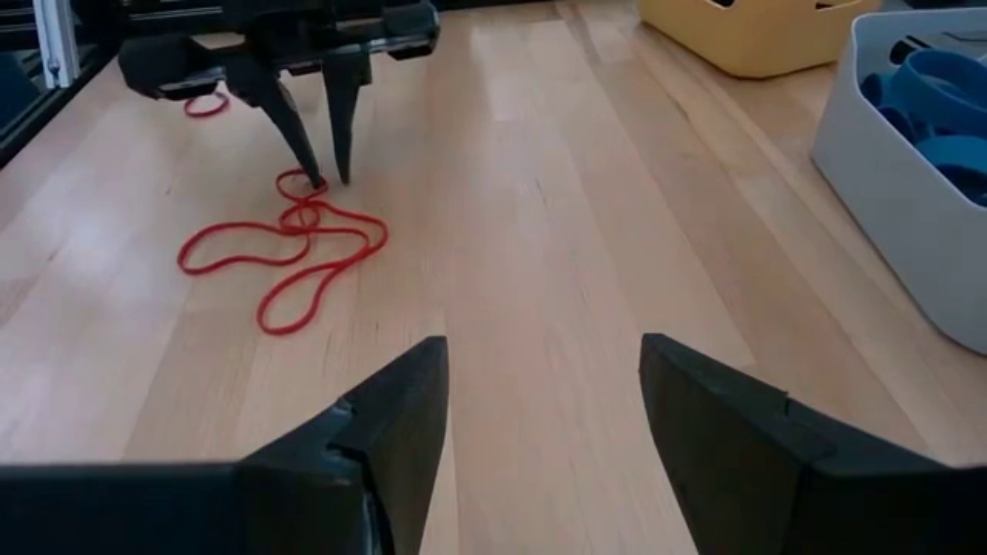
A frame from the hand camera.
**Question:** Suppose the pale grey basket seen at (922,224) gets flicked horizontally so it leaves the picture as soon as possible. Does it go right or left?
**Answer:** Right

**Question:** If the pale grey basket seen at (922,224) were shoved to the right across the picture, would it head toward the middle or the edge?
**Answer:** The edge

